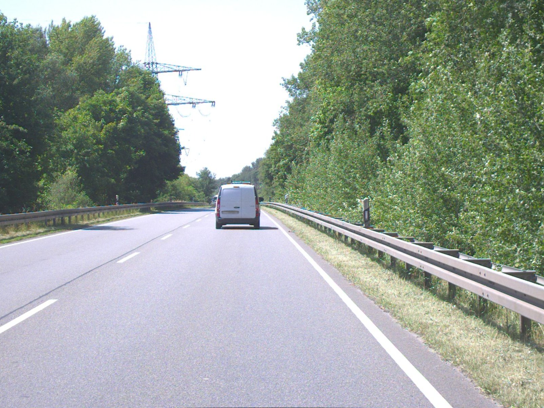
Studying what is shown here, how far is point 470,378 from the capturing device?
9333mm

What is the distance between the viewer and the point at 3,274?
20.1m

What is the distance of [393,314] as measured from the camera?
1424cm

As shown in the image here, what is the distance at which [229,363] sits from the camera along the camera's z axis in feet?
33.4

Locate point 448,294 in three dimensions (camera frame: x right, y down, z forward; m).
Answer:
(2.30, 1.17, 15.15)

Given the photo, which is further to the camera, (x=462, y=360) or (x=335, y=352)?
(x=335, y=352)

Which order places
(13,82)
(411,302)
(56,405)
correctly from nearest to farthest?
(56,405), (411,302), (13,82)

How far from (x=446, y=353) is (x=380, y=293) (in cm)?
580

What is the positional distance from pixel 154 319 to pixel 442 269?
3.51 meters

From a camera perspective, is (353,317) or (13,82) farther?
(13,82)

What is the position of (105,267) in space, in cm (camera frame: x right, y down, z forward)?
(-314, 118, 2187)

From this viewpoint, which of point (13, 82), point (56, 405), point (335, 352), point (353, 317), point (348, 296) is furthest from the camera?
point (13, 82)

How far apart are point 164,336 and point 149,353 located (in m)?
1.28

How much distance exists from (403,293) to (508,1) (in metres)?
7.12

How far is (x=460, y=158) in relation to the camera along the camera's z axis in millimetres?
24914

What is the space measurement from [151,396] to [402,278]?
10533 mm

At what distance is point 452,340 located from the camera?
1128 cm

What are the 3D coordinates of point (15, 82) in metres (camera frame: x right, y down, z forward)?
(-10.34, -4.88, 46.94)

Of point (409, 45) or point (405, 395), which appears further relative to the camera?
point (409, 45)

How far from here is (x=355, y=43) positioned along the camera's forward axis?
4579 cm

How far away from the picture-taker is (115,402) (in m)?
8.25

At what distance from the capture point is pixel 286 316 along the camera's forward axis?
1404 centimetres

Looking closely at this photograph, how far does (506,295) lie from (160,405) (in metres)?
3.78
